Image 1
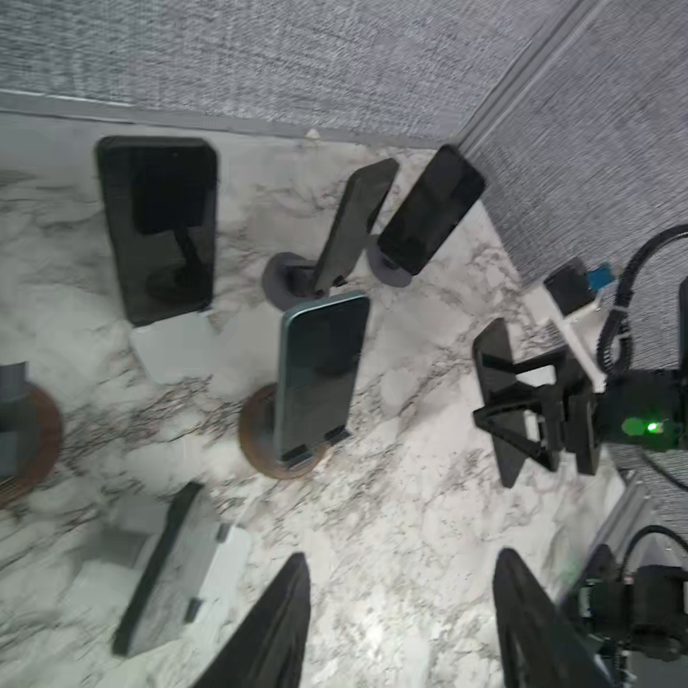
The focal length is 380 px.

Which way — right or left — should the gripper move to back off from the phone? Left
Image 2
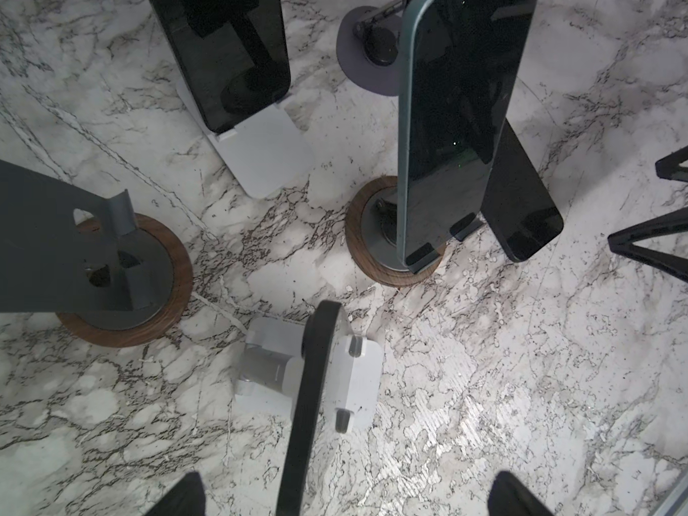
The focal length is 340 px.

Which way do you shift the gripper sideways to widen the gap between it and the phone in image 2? Right
